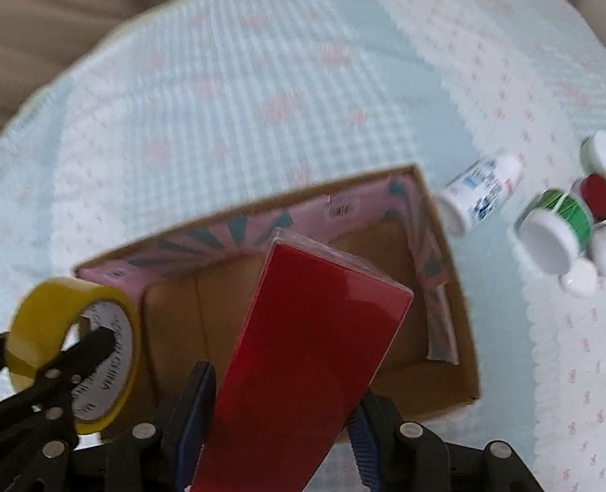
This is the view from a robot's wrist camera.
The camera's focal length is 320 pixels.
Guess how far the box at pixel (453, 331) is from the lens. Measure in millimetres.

approximately 187 millimetres

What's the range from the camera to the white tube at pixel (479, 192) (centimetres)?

approximately 25 centimetres

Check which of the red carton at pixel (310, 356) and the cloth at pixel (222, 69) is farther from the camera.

the cloth

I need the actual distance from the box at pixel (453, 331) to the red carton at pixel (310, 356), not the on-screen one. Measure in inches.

approximately 6 inches

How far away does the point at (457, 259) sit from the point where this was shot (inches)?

approximately 11 inches

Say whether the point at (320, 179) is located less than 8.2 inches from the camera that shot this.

no

